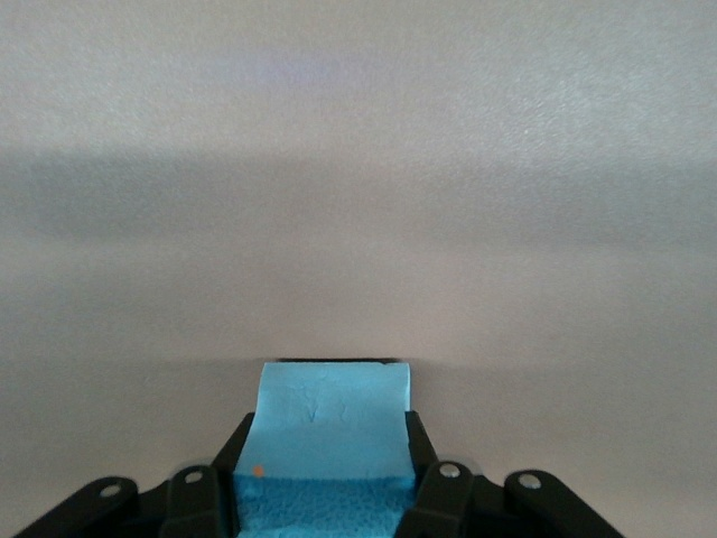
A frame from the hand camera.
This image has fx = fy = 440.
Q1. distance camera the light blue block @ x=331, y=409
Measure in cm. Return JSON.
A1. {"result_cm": 14.9}

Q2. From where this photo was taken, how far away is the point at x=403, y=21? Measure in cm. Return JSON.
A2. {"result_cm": 14.8}

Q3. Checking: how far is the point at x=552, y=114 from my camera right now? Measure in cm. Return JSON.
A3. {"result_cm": 15.5}

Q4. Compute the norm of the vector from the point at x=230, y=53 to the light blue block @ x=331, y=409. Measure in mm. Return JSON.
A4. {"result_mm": 129}

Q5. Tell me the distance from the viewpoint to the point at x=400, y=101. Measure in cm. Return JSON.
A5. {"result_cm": 15.4}

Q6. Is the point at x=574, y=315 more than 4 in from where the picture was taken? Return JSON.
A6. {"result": true}

